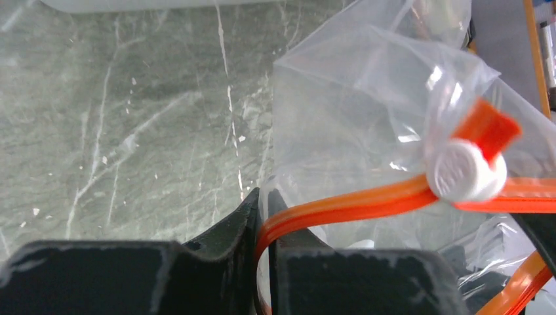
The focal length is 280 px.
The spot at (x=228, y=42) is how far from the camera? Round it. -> The depth is 33cm.
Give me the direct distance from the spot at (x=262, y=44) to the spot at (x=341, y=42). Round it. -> I get 14cm.
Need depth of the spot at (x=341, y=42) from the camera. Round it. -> The depth is 43cm.
